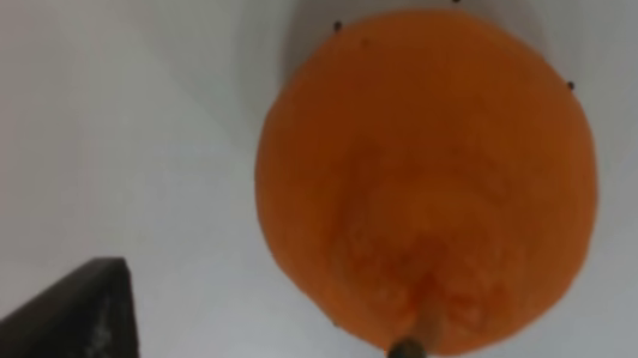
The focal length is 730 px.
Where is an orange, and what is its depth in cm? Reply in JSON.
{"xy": [427, 180], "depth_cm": 14.4}
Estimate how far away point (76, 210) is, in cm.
21.3
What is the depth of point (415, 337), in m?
0.14
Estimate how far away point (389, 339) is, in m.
0.14
